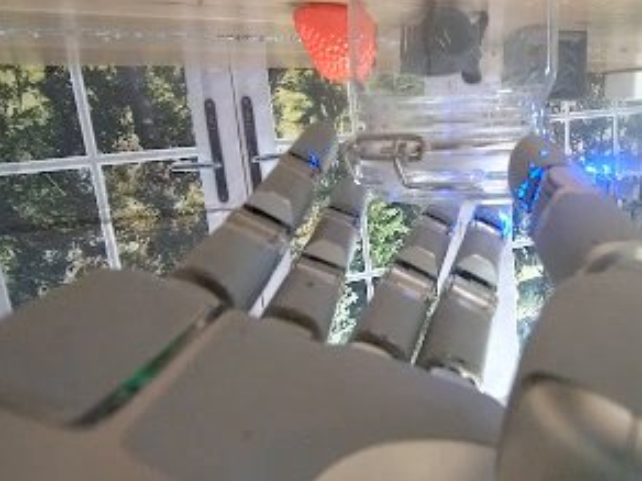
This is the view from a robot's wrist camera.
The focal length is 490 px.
From this vantage point, how far off is the spot at pixel (12, 1)?
(1) 0.291 meters (2) 0.140 meters
(1) 0.291 meters

What is the distance between the camera and the spot at pixel (27, 126)?
(1) 0.338 meters (2) 0.094 meters (3) 0.641 meters (4) 0.178 meters
(3) 0.641 meters

I want to know how far the spot at pixel (12, 1) is from the spot at pixel (148, 194).
(1) 0.125 meters (2) 0.395 meters (3) 0.222 meters (4) 0.070 meters
(2) 0.395 meters

Estimate how far from the lens the spot at pixel (253, 3) is.
(1) 0.482 meters (2) 0.292 meters
(2) 0.292 meters

In this photo, does the spot at pixel (38, 106) lie less than 1.3 meters from the point the shot was taken from?
(1) No (2) Yes
(2) Yes

